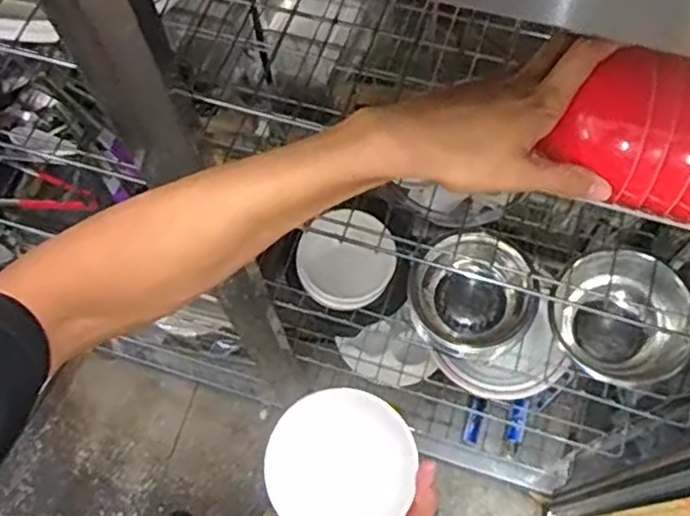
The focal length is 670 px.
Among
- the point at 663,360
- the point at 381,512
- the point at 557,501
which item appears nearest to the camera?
the point at 381,512

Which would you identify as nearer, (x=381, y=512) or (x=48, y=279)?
(x=48, y=279)

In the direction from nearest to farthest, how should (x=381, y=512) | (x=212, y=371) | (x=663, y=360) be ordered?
(x=381, y=512) → (x=663, y=360) → (x=212, y=371)

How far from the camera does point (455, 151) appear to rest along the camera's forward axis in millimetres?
402

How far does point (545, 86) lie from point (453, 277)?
1.472ft

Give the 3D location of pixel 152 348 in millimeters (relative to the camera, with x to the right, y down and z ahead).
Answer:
(-428, 201, 1487)

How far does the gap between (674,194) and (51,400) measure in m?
1.542

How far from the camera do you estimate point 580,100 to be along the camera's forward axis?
1.420 ft

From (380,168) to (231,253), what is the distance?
4.17 inches

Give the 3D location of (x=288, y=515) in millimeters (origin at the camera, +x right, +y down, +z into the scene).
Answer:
(-39, 180, 466)

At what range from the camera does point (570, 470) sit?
131.5 cm

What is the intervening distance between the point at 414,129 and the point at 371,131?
26mm

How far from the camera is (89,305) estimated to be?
0.400 metres

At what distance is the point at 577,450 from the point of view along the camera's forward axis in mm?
1302

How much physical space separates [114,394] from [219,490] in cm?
35.8

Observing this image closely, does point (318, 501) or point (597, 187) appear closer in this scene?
point (597, 187)

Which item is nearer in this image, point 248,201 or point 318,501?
point 248,201

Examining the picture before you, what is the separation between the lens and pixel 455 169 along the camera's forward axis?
403 mm

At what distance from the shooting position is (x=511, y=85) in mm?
428

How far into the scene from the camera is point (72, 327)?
405 millimetres

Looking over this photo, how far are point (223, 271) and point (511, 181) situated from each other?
18.9 centimetres

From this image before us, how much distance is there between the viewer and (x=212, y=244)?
40.8cm

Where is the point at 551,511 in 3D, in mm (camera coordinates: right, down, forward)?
(403, 495, 1304)
